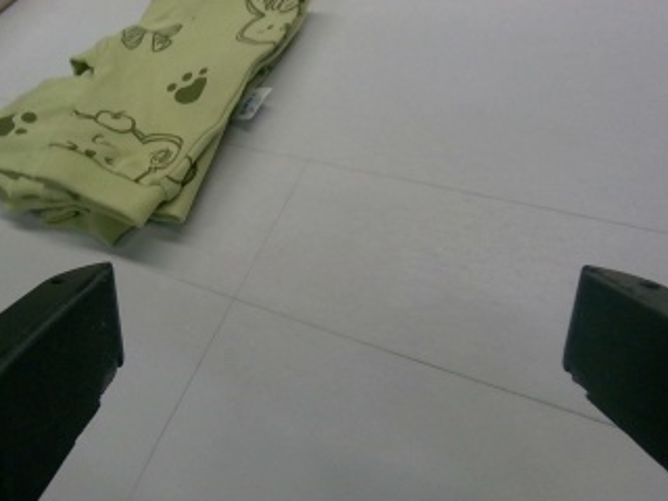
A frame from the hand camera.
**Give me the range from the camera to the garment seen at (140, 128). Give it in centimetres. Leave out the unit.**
25.3

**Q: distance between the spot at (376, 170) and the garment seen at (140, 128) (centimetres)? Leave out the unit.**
13.7

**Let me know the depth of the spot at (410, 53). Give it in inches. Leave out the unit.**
11.9

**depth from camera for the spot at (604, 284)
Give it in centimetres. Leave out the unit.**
8.6

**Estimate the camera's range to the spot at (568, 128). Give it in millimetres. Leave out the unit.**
253

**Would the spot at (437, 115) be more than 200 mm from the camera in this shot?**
yes

